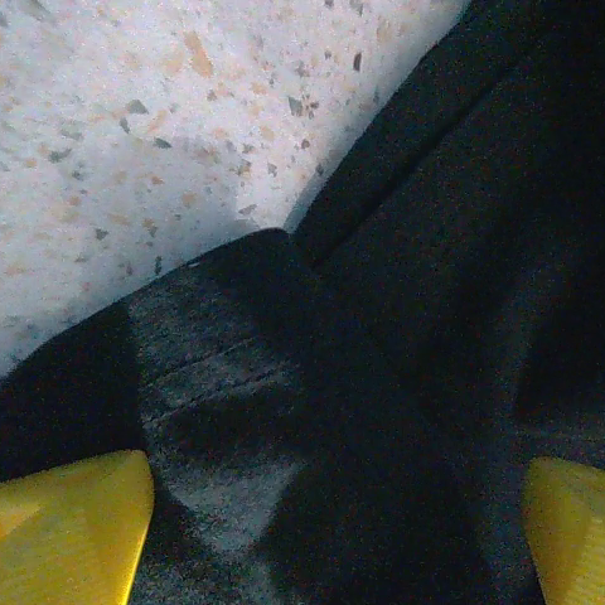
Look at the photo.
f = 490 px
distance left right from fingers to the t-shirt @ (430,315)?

Right by 21 mm

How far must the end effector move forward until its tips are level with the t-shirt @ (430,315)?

32 mm

